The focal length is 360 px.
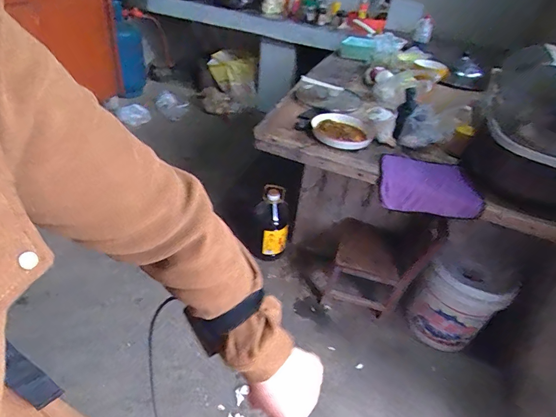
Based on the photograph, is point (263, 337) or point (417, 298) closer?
point (263, 337)

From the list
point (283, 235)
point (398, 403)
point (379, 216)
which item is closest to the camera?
point (398, 403)

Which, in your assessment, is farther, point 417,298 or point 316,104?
point 316,104

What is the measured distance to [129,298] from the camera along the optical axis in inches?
54.19

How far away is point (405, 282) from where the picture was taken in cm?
127.6

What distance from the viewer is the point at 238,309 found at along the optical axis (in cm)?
39.2

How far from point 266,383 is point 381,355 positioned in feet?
3.317

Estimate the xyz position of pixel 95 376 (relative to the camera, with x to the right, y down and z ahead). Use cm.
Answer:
(-58.5, 53.9, 116.7)

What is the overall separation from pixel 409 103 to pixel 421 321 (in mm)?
763

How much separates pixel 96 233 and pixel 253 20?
2.658 m

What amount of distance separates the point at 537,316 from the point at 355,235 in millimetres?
631

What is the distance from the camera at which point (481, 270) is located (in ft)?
3.620

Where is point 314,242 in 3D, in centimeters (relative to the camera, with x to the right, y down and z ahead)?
(15.8, 14.7, 156.6)

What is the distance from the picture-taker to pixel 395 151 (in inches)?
43.80

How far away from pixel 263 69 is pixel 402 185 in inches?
77.09

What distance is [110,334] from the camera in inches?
50.36

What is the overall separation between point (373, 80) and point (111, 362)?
4.911 feet

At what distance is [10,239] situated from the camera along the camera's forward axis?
0.632 feet

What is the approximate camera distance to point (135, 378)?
1.178m

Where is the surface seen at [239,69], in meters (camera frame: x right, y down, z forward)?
(-0.286, -1.032, 2.696)

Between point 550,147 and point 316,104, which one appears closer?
point 550,147

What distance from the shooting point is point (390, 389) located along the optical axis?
120.5 centimetres

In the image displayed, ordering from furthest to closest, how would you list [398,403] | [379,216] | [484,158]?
[379,216] → [398,403] → [484,158]
